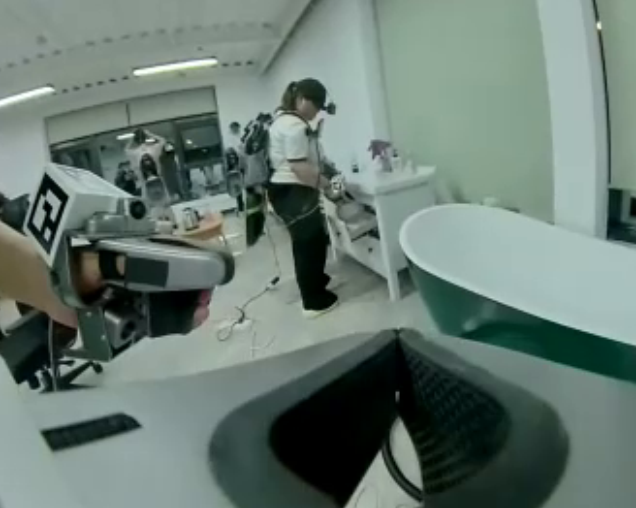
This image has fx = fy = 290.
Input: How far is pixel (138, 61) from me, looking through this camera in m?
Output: approx. 3.52m
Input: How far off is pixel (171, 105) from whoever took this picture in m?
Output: approx. 4.52m
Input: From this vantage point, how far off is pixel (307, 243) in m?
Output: approx. 1.85m
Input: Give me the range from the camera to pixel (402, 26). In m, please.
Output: approx. 1.73m
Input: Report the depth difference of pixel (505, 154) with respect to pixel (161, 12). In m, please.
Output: approx. -1.28m
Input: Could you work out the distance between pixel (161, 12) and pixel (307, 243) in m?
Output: approx. 3.27m
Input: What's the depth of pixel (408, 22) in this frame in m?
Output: approx. 1.66m
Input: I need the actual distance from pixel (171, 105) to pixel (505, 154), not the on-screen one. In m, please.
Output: approx. 5.13m
